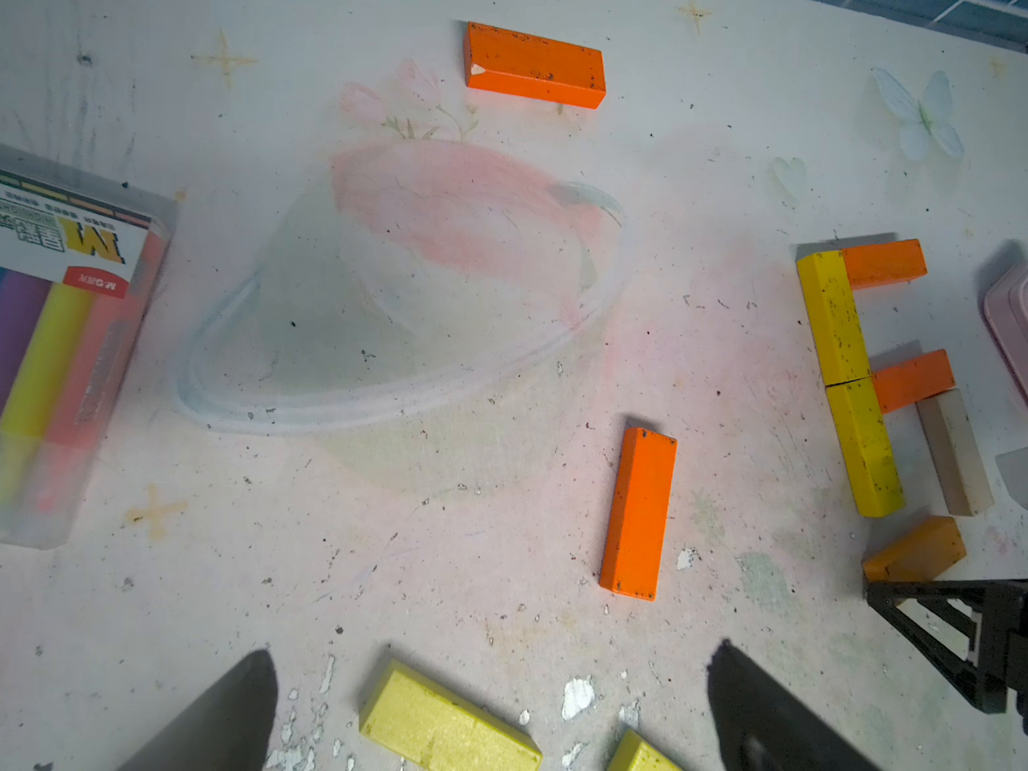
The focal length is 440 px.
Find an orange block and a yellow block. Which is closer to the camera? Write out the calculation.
Orange block: pixel (525, 65), depth ≈ 26.6 cm
Yellow block: pixel (821, 270), depth ≈ 31.4 cm
Comparison: 26.6 < 31.4
Closer: orange block
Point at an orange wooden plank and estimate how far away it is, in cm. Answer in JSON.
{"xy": [918, 379], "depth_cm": 32.8}
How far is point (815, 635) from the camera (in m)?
0.292
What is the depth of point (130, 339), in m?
0.200
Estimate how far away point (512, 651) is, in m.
0.236
